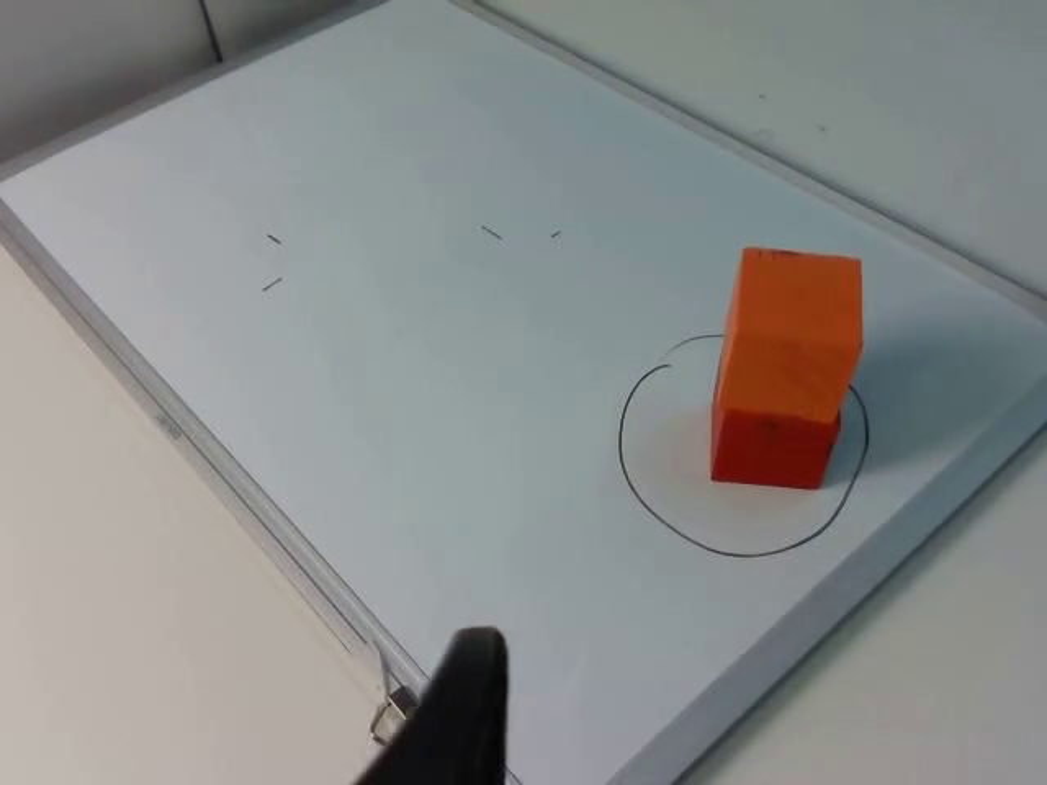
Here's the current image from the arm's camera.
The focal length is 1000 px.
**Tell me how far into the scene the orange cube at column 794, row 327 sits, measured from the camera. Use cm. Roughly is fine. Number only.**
40

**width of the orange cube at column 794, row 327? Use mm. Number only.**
53

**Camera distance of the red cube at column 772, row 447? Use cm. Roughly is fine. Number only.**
45

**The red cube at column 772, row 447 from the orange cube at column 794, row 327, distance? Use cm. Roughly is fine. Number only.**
7

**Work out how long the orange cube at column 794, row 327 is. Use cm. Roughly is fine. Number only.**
11

